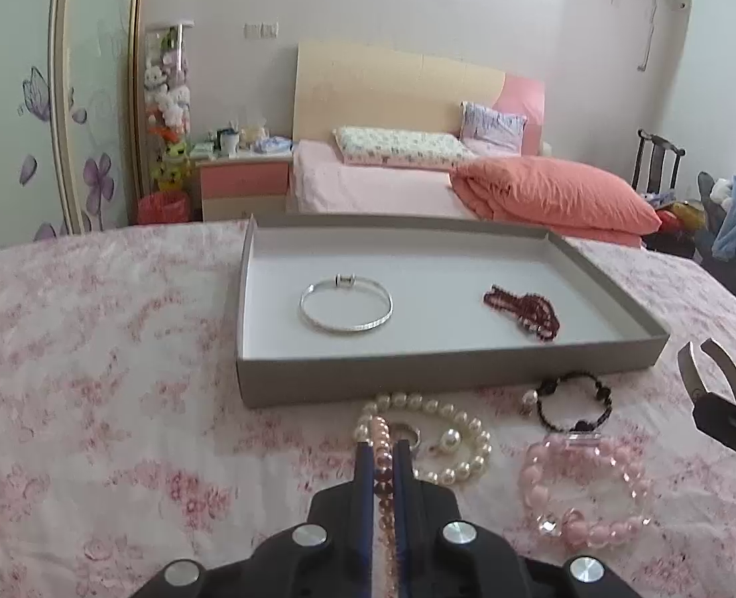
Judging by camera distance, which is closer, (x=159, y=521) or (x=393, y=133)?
(x=159, y=521)

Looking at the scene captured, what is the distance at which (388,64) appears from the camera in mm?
1971

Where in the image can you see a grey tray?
[451,376]

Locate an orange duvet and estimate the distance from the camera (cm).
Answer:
(552, 194), 121.7 cm

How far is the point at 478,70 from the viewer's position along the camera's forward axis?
2.07m

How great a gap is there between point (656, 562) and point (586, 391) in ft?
0.44

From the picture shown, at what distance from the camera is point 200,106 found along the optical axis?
6.307 feet

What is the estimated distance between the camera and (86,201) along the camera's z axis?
4.486ft

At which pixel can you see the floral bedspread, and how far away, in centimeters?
(48, 420), 18.6 centimeters

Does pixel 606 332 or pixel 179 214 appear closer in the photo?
pixel 606 332

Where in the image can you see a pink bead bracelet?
(585, 487)

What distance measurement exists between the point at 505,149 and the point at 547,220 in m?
1.10

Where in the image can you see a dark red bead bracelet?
(523,309)

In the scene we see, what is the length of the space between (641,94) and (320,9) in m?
2.33

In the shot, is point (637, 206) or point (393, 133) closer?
point (637, 206)

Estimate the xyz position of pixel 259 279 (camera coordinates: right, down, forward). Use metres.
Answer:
(-0.089, -0.017, 0.331)

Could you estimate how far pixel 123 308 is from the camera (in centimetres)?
28.5

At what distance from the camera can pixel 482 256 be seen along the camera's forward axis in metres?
0.41

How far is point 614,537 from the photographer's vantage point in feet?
0.50

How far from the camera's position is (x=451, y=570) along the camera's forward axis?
0.204ft

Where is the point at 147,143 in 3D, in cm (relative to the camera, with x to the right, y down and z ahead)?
(-114.7, -84.8, 183.7)

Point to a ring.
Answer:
(454, 445)

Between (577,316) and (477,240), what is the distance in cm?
13.4
